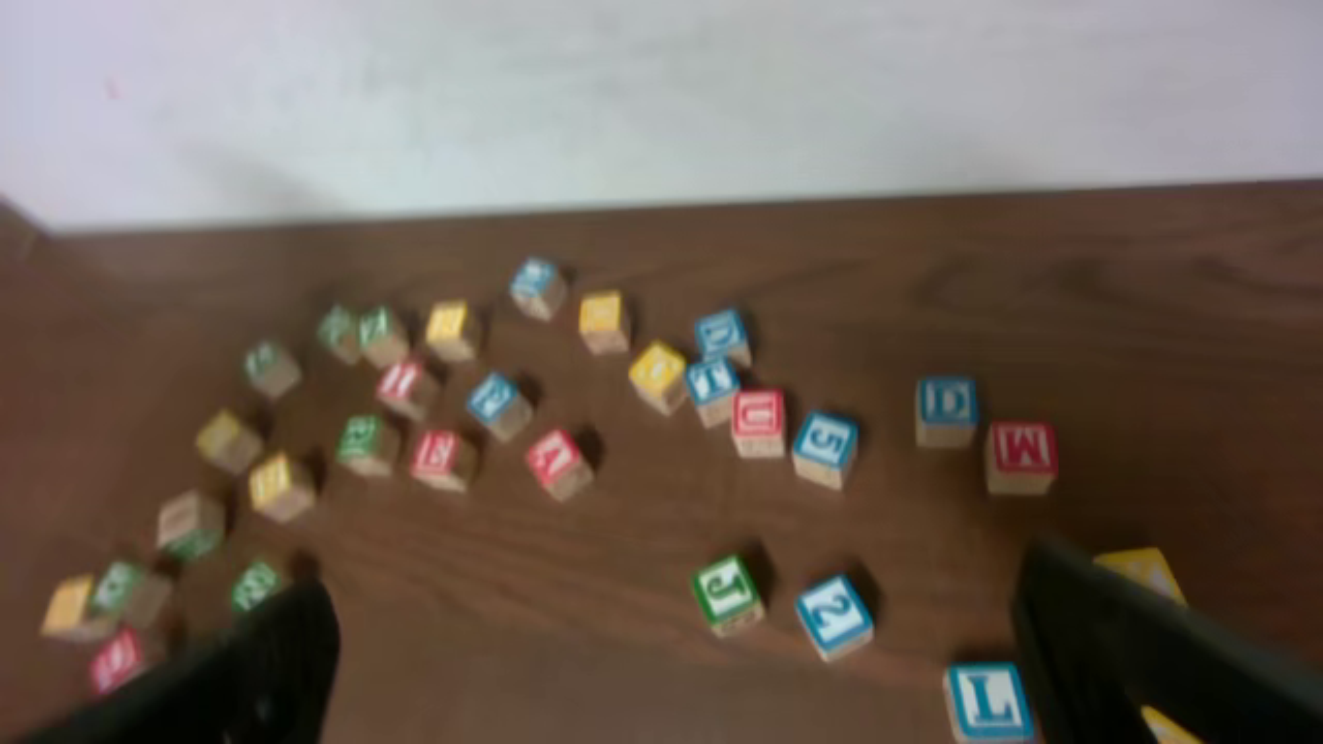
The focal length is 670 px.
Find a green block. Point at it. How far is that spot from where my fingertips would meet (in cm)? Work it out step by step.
Where the fingertips would meet: pixel (653, 615), depth ≈ 9.5 cm
Green block: pixel (724, 581), depth ≈ 36.4 cm
Forward = object depth - fingertip depth = 36.4 - 9.5 = 26.9 cm
Right of the fingertips ≈ 3.8 cm
Down from the fingertips ≈ 8.1 cm
Distance = √(forward² + right² + down²) = √(26.9² + 3.8² + 8.1²) = 28.3 cm
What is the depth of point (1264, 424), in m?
0.365
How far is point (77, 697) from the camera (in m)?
0.462
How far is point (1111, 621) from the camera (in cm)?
7.5
